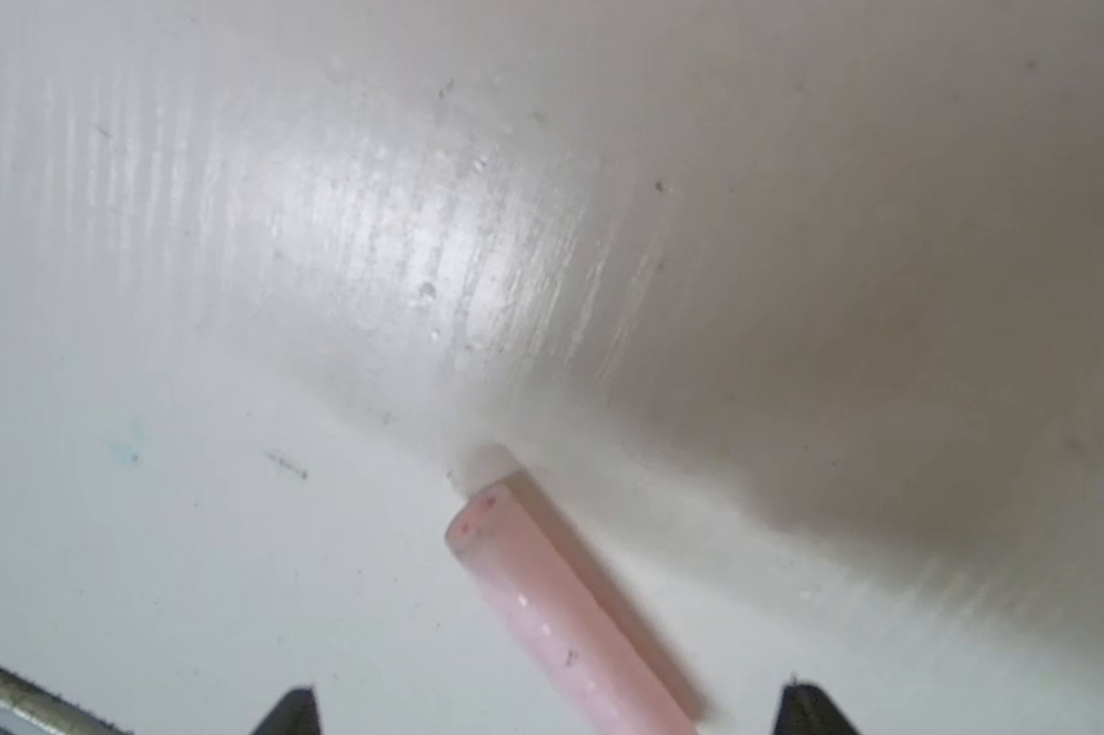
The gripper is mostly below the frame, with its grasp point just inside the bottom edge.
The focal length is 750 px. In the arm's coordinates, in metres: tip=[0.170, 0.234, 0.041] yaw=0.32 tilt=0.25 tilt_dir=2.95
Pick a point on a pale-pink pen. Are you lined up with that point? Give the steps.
Pale-pink pen: at (543, 600)
Spot straight below the gripper: (578, 585)
Gap right in the image ≈ -0.005 m
Gap up in the image ≈ 0.000 m
Image right, in the arm's axes = (cos(yaw), sin(yaw)) = (cos(0.32), sin(0.32)) = (0.949, 0.315)
Image up, in the arm's axes = (-sin(yaw), cos(yaw)) = (-0.315, 0.949)
Move = gap right · image right + gap up · image up = -0.005 · (0.949, 0.315) + 0.000 · (-0.315, 0.949) = (-0.005, -0.002) m
New position = tip + move = (0.170, 0.234) + (-0.005, -0.002) = (0.165, 0.232) m
Distance to move = √((-0.005)² + (-0.002)²) = 0.005 m
Lined up (within 0.02 m)? 0.005 < 0.02, so yes
